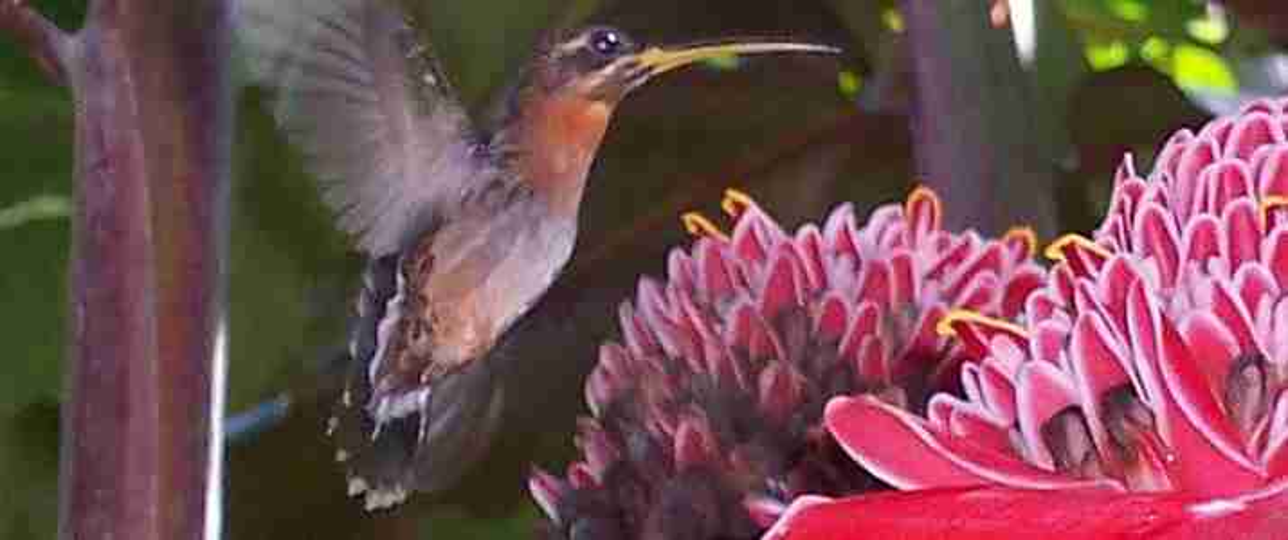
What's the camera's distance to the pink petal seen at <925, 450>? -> 49.2 cm.
